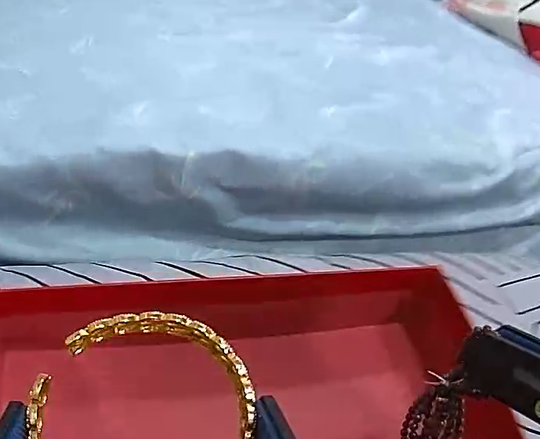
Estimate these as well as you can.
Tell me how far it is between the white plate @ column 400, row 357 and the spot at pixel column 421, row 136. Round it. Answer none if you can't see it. none
